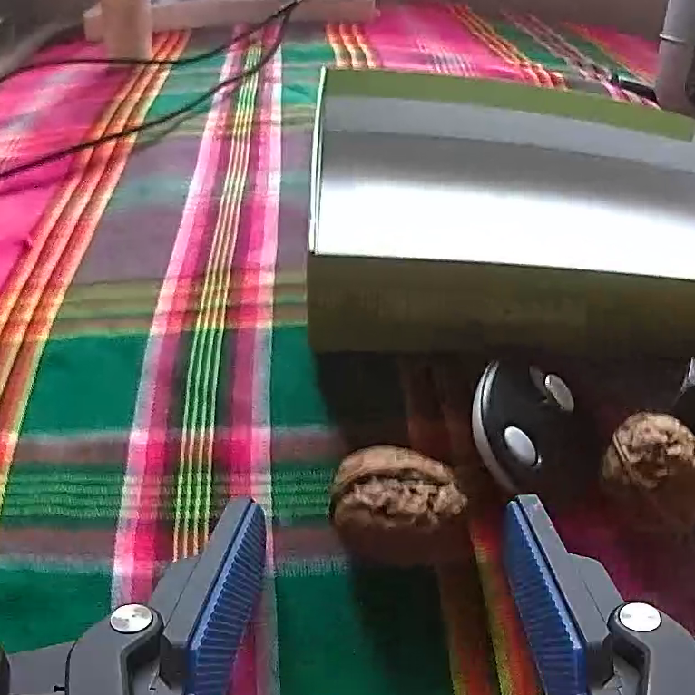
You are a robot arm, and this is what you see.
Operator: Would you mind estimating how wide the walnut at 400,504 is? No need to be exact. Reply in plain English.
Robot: From the image, the width of the walnut at 400,504 is estimated at 3 centimeters.
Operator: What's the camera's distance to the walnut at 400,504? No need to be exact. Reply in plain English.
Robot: Looking through the camera, the walnut at 400,504 is about 11 centimeters away.
